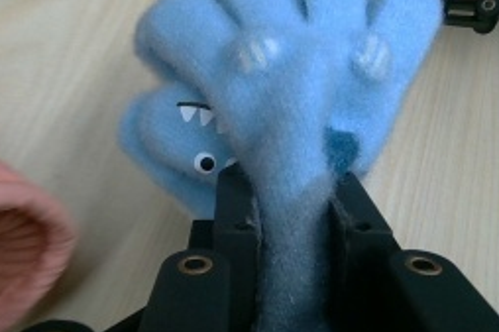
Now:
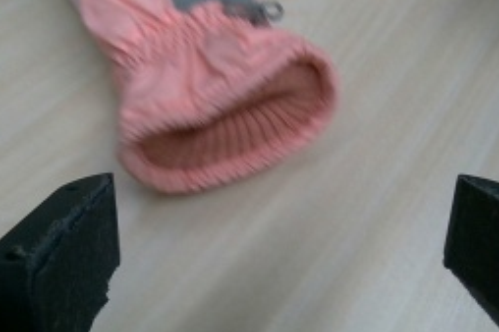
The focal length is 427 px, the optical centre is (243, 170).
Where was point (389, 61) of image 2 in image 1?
hidden
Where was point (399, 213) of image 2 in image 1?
hidden
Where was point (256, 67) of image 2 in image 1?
out of view
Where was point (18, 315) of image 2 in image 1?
on the gripper
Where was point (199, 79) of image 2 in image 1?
out of view
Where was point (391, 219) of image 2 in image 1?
out of view
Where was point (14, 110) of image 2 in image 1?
out of view
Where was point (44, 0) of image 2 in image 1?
out of view
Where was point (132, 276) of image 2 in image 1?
out of view
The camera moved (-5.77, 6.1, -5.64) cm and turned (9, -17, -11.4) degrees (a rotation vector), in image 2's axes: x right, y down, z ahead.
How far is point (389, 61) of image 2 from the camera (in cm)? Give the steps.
Match in image 1: hidden, so can't triangulate
Depth: about 24.4 cm
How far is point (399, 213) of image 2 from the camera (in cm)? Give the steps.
Match in image 1: hidden, so can't triangulate
Depth: about 19.9 cm
